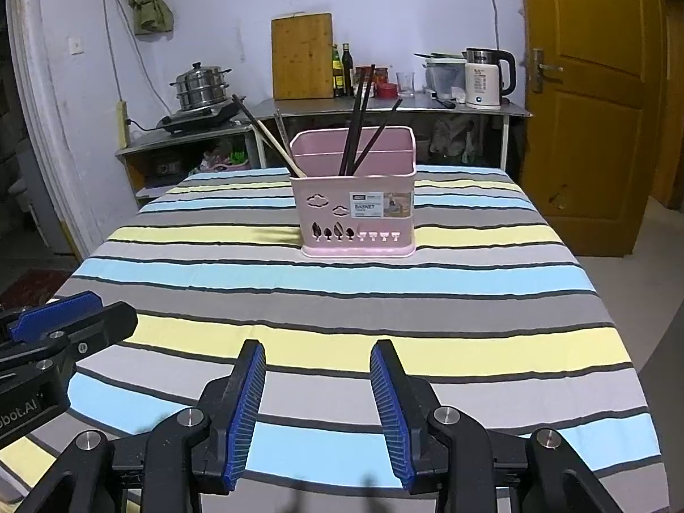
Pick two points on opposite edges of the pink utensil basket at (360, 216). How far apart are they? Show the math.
Actual span ≈ 13.8 cm
Edge pixels: (293, 192), (413, 191)
Span in the image = sqrt((413 - 293)^2 + (192 - 191)^2) = 120 px
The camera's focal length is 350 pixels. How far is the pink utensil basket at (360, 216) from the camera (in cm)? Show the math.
Depth = focal length * actual span / span in the image = 350 * 13.8 / 120 = 40.2 cm
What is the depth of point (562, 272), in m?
0.333
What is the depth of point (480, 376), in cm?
25.8
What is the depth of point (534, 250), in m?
0.379
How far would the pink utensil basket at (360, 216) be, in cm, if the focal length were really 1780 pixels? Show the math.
Depth = focal length * actual span / span in the image = 1780 * 13.8 / 120 = 204.7 cm
